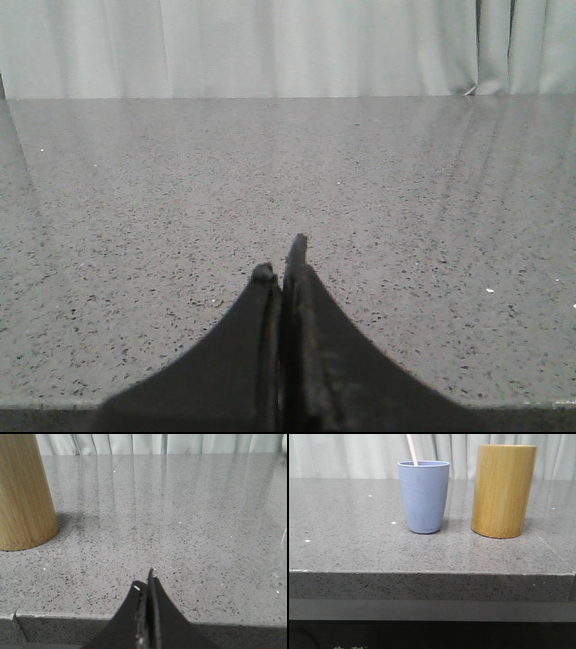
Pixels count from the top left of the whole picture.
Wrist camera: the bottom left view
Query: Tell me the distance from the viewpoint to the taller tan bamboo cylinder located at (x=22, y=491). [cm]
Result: 23.4 centimeters
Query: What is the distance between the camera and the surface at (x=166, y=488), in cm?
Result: 43.8 centimeters
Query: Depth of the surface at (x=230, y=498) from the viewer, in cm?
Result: 38.4 centimeters
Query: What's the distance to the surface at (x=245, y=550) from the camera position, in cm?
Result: 25.1 centimeters
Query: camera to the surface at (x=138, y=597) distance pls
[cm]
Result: 9.3 centimeters
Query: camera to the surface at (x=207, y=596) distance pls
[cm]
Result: 19.4 centimeters
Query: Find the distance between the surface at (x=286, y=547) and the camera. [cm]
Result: 25.3 centimeters
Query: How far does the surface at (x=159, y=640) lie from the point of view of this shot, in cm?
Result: 6.5 centimeters
